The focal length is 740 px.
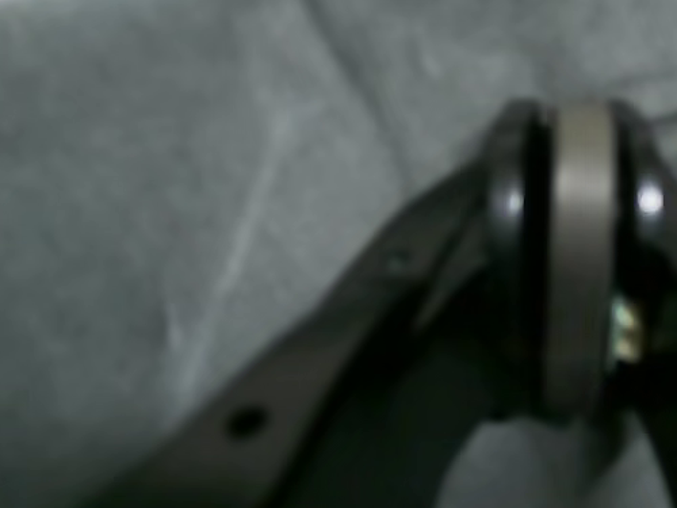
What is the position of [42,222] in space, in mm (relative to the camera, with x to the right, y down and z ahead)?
(-33, -4, 101)

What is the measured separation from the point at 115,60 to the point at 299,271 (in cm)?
3.7

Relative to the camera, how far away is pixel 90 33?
9.8cm

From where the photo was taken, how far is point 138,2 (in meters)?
0.099

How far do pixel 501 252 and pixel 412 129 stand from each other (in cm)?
3.1

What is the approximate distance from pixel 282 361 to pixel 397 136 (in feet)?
0.177

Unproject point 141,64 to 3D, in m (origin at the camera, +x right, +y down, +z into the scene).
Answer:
(-0.023, -0.024, 0.101)

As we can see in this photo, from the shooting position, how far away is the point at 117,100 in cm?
10.1

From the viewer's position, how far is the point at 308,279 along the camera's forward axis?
0.116 m

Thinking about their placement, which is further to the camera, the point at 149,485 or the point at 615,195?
the point at 615,195

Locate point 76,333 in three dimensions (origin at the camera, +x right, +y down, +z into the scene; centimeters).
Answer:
(-3.1, 0.9, 10.5)

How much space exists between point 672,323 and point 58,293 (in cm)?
7.5

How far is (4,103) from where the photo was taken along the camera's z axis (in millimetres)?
96

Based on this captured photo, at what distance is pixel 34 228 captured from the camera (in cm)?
10.1

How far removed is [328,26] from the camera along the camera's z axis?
0.359 feet

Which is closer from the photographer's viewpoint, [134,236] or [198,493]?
[198,493]

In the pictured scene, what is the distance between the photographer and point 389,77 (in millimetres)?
116

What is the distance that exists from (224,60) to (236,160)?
1.4 centimetres

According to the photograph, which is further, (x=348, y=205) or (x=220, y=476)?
(x=348, y=205)

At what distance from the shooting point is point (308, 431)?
2.59 inches
